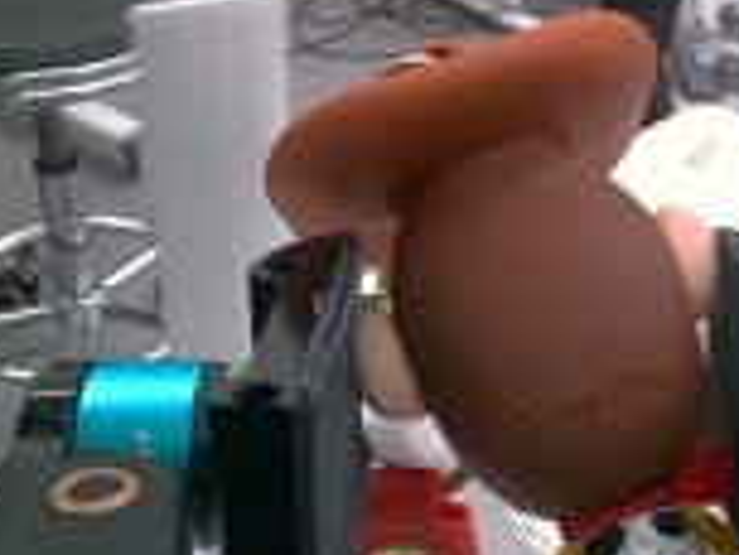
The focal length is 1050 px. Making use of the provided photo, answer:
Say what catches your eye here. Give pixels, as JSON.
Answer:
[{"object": "cowboy figure keychain", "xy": [557, 364]}]

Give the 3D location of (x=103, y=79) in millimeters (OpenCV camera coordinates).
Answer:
(-248, -185, 1013)

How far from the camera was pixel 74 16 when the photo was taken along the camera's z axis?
41.07 inches

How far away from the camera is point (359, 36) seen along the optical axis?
230.6 centimetres

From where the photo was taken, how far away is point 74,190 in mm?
1259

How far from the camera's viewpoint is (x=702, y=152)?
66.1 centimetres

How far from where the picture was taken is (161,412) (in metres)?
0.084

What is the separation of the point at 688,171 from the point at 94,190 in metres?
1.284

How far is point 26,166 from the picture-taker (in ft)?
5.924

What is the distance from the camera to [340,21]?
7.743 feet

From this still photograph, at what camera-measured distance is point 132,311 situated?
1.408 meters

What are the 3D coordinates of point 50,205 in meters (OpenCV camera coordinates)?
(-0.370, -0.084, 1.260)
